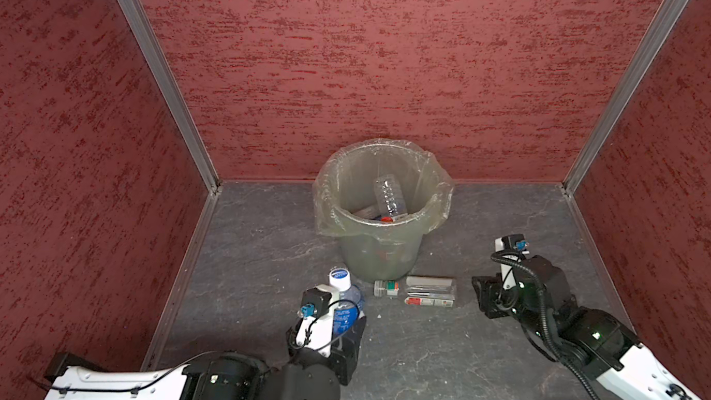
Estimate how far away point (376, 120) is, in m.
1.078
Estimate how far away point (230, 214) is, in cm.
116.5
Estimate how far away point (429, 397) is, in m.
0.828
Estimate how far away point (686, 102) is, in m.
0.814
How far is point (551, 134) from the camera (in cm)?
111.9
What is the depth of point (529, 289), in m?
0.543
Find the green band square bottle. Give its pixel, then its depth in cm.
(419, 290), 99.0 cm
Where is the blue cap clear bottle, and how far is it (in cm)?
(389, 200), 95.0 cm
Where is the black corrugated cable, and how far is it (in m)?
(684, 399), 0.417 m
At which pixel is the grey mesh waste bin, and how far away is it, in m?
(404, 194), 0.982 m
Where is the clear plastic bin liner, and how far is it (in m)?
(403, 194), 0.982 m
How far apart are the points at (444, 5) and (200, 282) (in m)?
0.919
